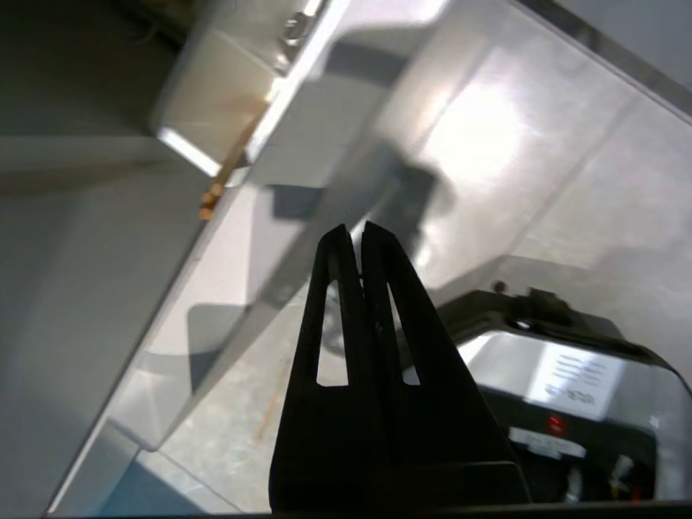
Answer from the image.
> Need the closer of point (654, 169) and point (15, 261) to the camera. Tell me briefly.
Point (15, 261) is closer to the camera.
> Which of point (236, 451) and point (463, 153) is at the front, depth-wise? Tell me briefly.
Point (463, 153) is in front.
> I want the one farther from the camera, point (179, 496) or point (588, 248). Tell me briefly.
Point (179, 496) is the farther one.
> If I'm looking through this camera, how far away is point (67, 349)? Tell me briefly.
I'd estimate 38.6 centimeters.
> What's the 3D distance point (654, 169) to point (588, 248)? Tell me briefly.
roughly 16.0 centimeters
